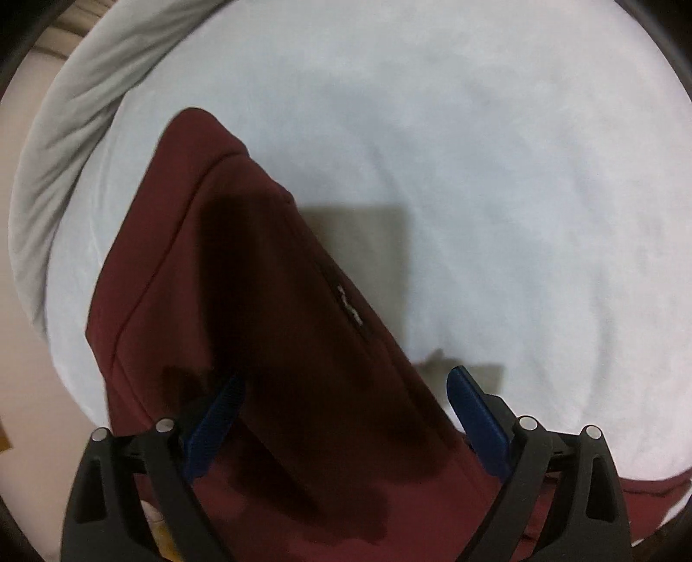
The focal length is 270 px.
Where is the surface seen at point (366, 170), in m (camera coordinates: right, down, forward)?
(0.010, -0.061, 0.119)

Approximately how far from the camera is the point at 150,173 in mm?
126

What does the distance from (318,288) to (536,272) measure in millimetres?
106

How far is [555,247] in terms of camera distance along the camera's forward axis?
10.2cm

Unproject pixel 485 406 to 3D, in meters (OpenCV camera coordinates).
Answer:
(0.050, 0.039, 0.080)

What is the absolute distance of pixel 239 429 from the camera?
12.1cm

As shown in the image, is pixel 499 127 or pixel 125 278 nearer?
pixel 499 127

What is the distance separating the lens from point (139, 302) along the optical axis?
0.127 m

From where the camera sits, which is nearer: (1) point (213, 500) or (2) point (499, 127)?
(2) point (499, 127)

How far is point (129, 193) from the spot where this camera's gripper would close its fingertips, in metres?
0.205

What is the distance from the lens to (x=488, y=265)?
112mm

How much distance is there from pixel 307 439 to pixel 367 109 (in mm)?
171

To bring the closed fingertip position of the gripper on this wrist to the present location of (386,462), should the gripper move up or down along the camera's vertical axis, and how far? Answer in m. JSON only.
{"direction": "down", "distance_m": 0.048}

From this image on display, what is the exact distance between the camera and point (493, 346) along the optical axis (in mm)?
115

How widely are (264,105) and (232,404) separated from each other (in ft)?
0.532

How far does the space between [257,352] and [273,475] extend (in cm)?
7.3

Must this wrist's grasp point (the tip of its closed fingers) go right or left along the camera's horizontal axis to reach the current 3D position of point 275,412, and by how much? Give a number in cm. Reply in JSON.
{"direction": "left", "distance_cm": 3.4}

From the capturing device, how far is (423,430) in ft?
0.374

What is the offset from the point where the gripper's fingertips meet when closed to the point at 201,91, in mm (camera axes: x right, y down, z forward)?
(-106, -186, 0)

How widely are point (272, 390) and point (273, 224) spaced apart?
78 mm

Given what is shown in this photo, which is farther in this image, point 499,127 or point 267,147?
point 267,147

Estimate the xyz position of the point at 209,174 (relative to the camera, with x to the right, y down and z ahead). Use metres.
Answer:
(-0.073, -0.065, 0.119)

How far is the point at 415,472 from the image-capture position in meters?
0.113

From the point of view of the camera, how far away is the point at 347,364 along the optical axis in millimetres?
116

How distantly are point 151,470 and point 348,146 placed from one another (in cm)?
15.1
